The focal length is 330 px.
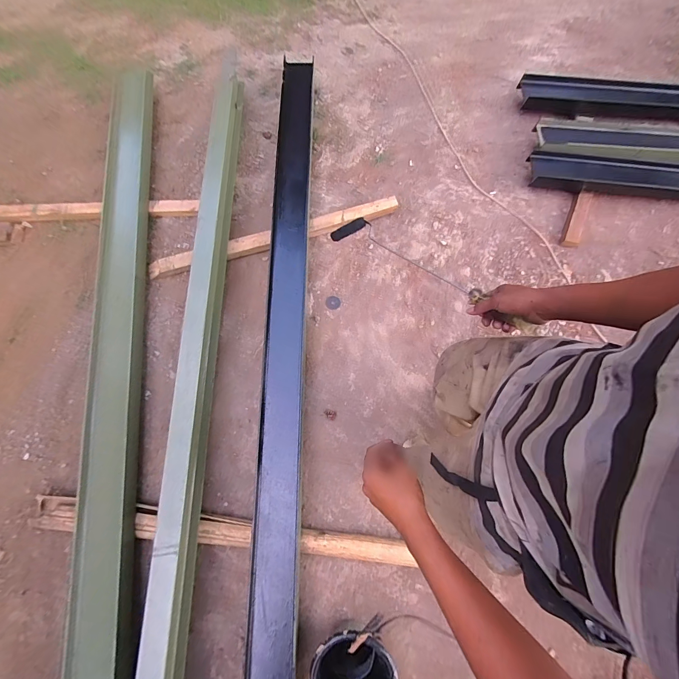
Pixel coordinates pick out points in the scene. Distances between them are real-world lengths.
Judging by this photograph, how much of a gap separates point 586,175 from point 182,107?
205.2cm

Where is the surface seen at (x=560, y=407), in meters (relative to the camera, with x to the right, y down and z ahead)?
(0.217, 0.067, 0.320)

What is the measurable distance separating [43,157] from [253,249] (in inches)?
48.51

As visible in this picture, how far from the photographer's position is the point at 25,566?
1.13 metres

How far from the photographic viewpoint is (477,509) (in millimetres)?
489

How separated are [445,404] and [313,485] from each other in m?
0.65

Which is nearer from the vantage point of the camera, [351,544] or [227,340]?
[351,544]

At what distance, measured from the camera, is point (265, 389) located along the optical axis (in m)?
1.21

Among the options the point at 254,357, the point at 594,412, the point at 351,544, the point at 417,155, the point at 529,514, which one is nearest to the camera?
the point at 594,412

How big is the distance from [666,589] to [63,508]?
1.58 meters

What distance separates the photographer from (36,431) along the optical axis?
4.074 ft

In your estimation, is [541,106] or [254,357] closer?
[254,357]

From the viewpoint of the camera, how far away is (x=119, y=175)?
57.90 inches

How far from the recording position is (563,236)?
1.55 meters

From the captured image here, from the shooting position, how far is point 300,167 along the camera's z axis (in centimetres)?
154.1

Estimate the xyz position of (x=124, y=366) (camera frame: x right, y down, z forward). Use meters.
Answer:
(-0.811, 0.104, 1.231)

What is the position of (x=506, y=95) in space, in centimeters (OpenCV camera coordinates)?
(89.6, -130.7, 174.5)

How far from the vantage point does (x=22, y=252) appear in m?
1.43

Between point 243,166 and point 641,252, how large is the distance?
1.95m

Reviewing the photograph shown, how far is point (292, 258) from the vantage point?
54.16 inches

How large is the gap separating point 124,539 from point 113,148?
165.2 cm

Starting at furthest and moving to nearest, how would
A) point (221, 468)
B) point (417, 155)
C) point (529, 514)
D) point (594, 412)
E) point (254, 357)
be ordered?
point (417, 155) → point (254, 357) → point (221, 468) → point (529, 514) → point (594, 412)

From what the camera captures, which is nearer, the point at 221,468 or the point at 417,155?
the point at 221,468
